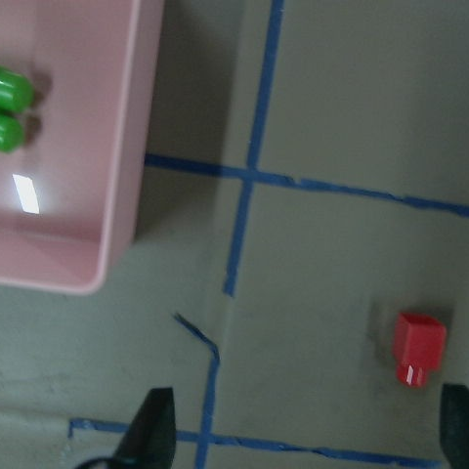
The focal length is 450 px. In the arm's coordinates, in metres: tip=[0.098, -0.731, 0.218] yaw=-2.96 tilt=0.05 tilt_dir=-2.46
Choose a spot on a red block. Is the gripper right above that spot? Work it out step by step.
Red block: at (420, 334)
Where the gripper would land: (273, 280)
Gap right in the picture ~ 0.116 m
Gap up in the picture ~ -0.043 m
Picture right, in the arm's axes = (cos(yaw), sin(yaw)) = (cos(-2.96), sin(-2.96)) = (-0.984, -0.181)
Picture up, in the arm's axes = (-sin(yaw), cos(yaw)) = (0.181, -0.984)
Move = gap right * picture right + gap up * picture up = 0.116 * (-0.984, -0.181) + (-0.043) * (0.181, -0.984) = (-0.122, 0.021) m
Goal = tip + move = (0.098, -0.731) + (-0.122, 0.021) = (-0.024, -0.710) m
Length of the move = sqrt((-0.122)**2 + 0.021**2) = 0.124 m
Lined up (within 0.02 m)? 0.124 >= 0.02, so no
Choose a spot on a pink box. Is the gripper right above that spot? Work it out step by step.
Pink box: at (86, 54)
Where the gripper would land: (273, 280)
Gap right in the picture ~ -0.141 m
Gap up in the picture ~ 0.183 m
Picture right, in the arm's axes = (cos(yaw), sin(yaw)) = (cos(-2.96), sin(-2.96)) = (-0.984, -0.181)
Picture up, in the arm's axes = (-sin(yaw), cos(yaw)) = (0.181, -0.984)
Move = gap right * picture right + gap up * picture up = -0.141 * (-0.984, -0.181) + 0.183 * (0.181, -0.984) = (0.172, -0.155) m
Goal = tip + move = (0.098, -0.731) + (0.172, -0.155) = (0.270, -0.886) m
Length of the move = sqrt(0.172**2 + (-0.155)**2) = 0.232 m
Lined up (within 0.02 m)? 0.232 >= 0.02, so no
